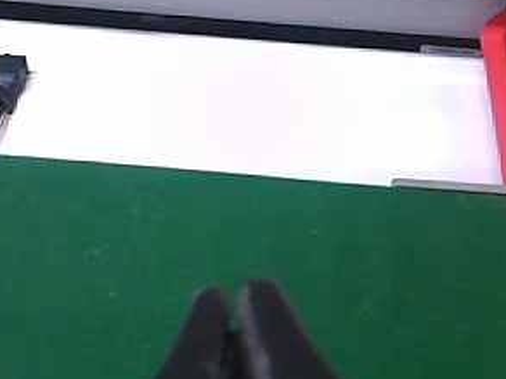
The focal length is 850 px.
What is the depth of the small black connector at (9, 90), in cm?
54.7
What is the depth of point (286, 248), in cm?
36.0
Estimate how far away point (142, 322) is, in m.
0.34
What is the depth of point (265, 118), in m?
0.51
